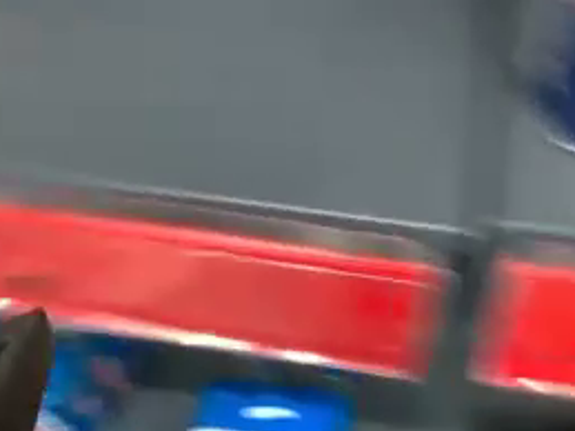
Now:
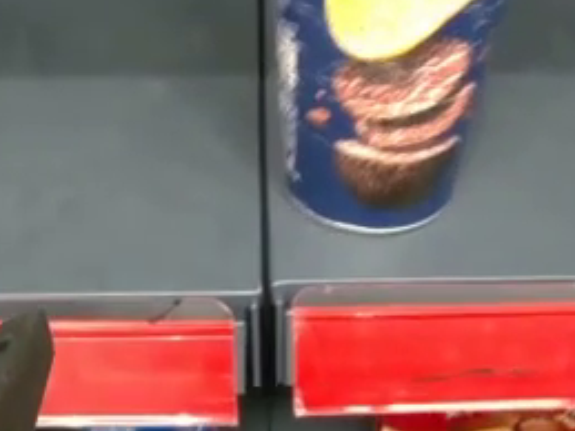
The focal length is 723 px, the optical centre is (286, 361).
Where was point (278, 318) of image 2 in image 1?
[491, 271]
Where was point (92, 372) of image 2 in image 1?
[248, 295]
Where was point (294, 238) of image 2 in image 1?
[519, 160]
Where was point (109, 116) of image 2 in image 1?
out of view
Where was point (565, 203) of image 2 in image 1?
out of view
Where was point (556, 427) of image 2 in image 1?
out of view
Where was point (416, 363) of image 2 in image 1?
out of view
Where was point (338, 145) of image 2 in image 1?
out of view
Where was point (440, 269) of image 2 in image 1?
out of view
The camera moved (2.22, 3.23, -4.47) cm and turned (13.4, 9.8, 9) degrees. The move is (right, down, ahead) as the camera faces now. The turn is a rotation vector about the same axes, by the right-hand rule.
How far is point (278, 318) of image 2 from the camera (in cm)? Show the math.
In image 1: (491, 271)
Lens distortion: small
Corrected for the turn = (491, 271) rotated by (-13.4, -9.8, -9) degrees = (359, 420)
Disparity in y = 420 - 318 = 102 px
Pixels from centre = 420 - 361 = 59 px
Depth = (focal length · move down - pixels from centre · move ahead) / disparity = (723 · 3.23 - 59 · (-4.47)) / 102 = (2335.29 - (-263.73)) / 102 = 2599.02 / 102 = 25.5 cm
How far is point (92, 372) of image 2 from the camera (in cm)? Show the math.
In image 1: (248, 295)
Lens distortion: small
Corrected for the turn = (248, 295) rotated by (-13.4, -9.8, -9) degrees = (124, 482)
Disparity in y = 482 - 372 = 110 px
Pixels from centre = 482 - 361 = 121 px
Depth = (focal length · move down - pixels from centre · move ahead) / disparity = (723 · 3.23 - 121 · (-4.47)) / 110 = (2335.29 - (-540.87)) / 110 = 2876.16 / 110 = 26.1 cm
